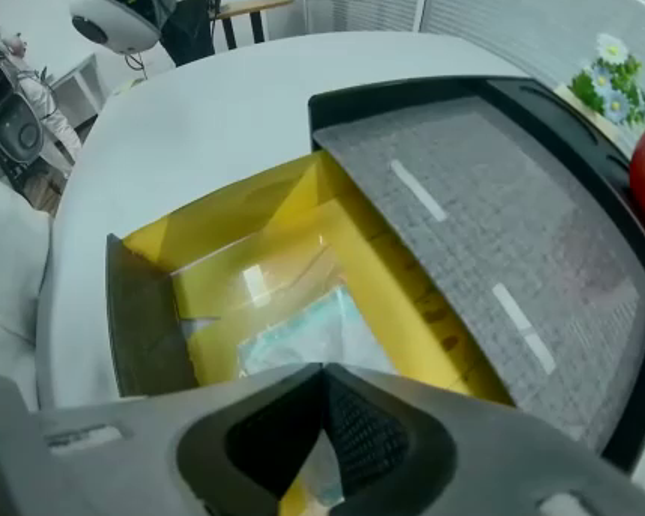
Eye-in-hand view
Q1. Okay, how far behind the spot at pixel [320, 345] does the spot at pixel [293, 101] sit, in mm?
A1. 104 mm

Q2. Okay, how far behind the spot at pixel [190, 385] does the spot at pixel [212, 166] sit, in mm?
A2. 83 mm

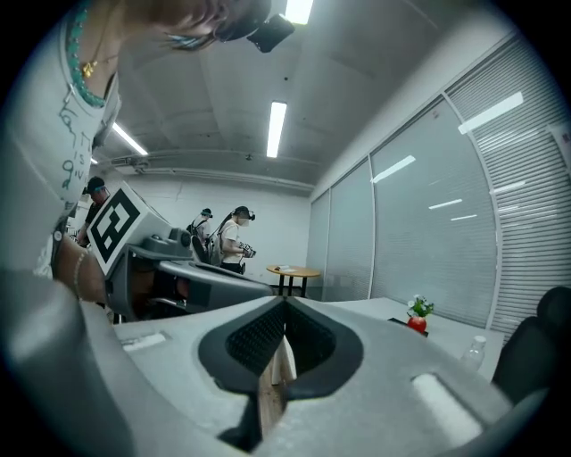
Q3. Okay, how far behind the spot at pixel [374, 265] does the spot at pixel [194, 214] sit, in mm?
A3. 2054 mm

